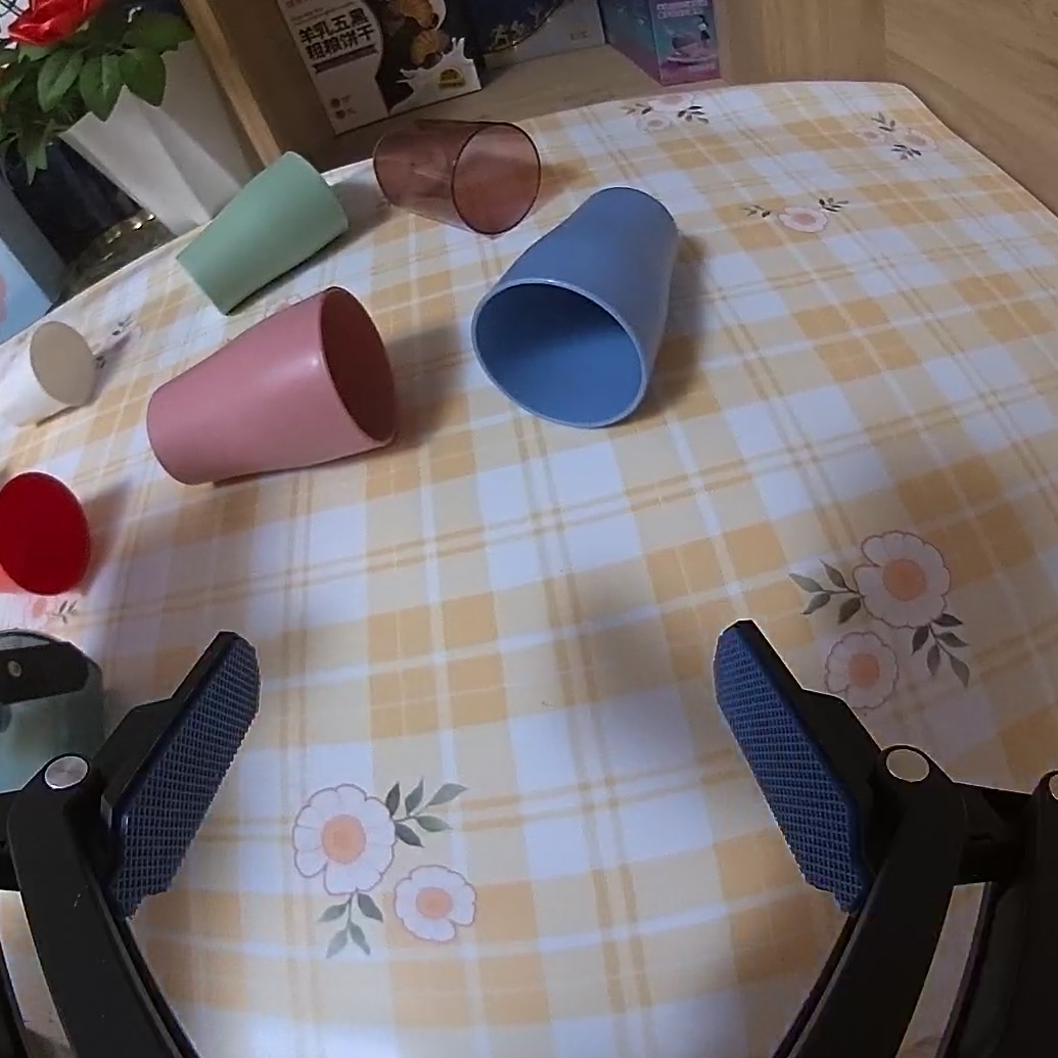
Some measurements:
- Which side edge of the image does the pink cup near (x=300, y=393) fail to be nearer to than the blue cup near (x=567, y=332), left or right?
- Right
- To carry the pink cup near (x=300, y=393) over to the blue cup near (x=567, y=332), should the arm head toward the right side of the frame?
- Yes
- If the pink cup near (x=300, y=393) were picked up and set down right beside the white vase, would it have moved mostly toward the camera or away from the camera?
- Away from the camera
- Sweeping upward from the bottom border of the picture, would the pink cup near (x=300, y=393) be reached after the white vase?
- No
